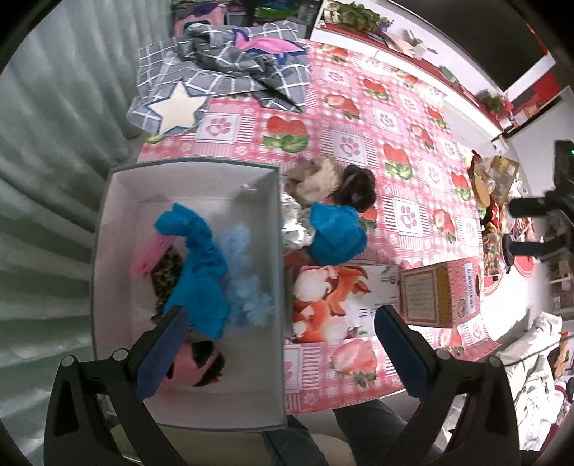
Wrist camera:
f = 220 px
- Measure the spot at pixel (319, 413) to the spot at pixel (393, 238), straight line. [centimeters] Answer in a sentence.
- The distance from the spot at pixel (319, 413) to the spot at pixel (393, 238) is 84.6cm.
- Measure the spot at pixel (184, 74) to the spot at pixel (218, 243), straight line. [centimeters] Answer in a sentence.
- The distance from the spot at pixel (184, 74) to the spot at pixel (218, 243) is 32.9cm.
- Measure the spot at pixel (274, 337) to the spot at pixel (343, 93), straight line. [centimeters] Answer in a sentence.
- The distance from the spot at pixel (274, 337) to the spot at pixel (343, 93) is 53.2cm.
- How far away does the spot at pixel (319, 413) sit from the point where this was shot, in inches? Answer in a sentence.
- Measured from the camera, the spot at pixel (319, 413) is 29.4in away.
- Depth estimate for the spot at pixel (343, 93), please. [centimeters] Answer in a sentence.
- Measured from the camera, the spot at pixel (343, 93) is 42.6cm away.
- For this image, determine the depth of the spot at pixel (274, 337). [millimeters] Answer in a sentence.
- Seen from the camera, the spot at pixel (274, 337) lies at a depth of 225mm.
